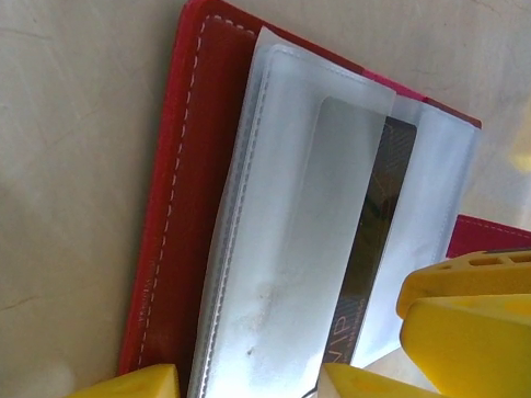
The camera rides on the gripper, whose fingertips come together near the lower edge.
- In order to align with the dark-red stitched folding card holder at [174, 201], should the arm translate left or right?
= left
